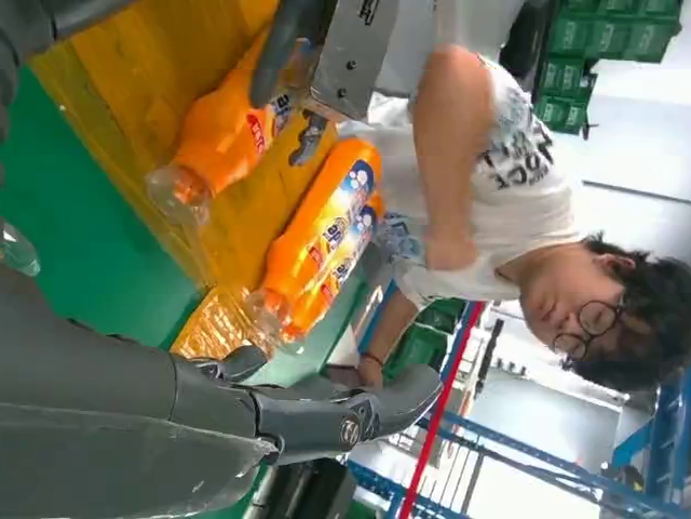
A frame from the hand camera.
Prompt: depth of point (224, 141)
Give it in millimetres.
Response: 394 mm.

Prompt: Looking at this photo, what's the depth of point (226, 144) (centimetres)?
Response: 39.6 cm.

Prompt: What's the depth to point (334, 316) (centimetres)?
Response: 87.1 cm.

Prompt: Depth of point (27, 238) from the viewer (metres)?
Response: 0.308 m.

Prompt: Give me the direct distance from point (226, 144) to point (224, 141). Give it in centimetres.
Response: 0.3 cm.

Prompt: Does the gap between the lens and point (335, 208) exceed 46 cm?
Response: Yes.

